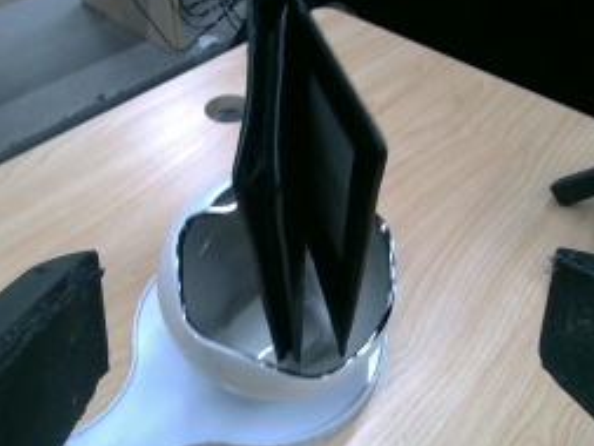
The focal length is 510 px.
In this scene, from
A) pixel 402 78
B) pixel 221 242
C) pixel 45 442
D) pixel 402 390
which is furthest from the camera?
pixel 402 78

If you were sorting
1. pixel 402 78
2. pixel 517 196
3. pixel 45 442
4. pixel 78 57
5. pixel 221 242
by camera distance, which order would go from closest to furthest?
pixel 45 442
pixel 221 242
pixel 517 196
pixel 402 78
pixel 78 57

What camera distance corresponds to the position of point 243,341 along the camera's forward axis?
0.325 m

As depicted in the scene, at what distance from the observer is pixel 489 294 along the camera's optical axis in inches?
14.91

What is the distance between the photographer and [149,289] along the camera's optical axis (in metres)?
0.350

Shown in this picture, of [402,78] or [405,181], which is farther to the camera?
[402,78]

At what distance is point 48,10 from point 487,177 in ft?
6.078

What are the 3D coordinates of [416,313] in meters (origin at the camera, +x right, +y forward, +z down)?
(0.084, 0.365, 0.064)

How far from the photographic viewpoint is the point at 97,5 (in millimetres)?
1798

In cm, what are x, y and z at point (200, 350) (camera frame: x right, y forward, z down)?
(-4.8, 24.8, 6.3)

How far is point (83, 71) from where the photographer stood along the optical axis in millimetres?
1559

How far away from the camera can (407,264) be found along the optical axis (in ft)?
1.297

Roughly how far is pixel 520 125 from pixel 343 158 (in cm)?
39.9

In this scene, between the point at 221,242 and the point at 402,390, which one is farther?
the point at 402,390

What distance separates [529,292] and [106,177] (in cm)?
35.7

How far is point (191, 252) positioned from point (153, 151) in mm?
233

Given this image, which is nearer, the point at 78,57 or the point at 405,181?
the point at 405,181

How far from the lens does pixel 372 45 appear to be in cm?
61.6

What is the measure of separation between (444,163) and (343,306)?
268 millimetres

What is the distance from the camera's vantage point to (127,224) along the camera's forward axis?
1.339ft

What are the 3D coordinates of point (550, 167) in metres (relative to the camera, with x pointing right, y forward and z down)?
(0.231, 0.481, -0.050)

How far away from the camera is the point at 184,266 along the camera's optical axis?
264 millimetres

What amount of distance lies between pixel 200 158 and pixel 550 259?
305 millimetres
